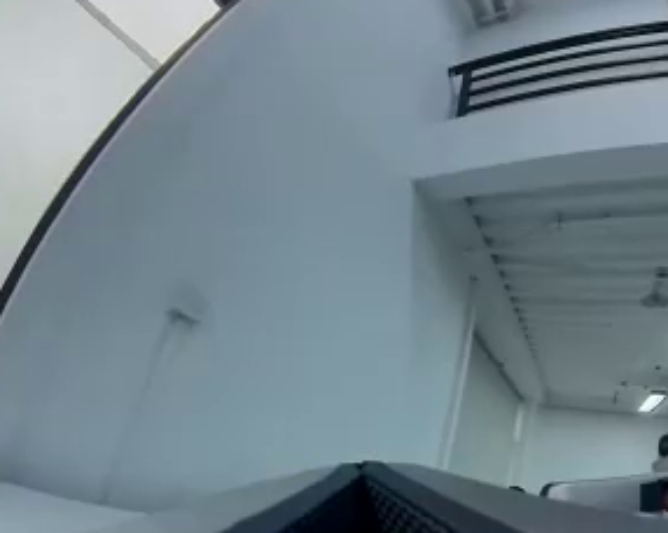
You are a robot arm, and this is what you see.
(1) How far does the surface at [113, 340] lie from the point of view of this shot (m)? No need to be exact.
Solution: About 0.73 m.
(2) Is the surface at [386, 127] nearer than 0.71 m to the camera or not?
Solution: No.
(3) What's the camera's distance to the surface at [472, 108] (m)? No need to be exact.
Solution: About 2.30 m.
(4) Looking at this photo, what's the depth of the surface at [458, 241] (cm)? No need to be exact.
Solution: About 245 cm.
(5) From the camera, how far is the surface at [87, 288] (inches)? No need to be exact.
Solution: About 27 in.
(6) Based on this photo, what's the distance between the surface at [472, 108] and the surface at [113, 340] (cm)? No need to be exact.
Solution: About 251 cm.
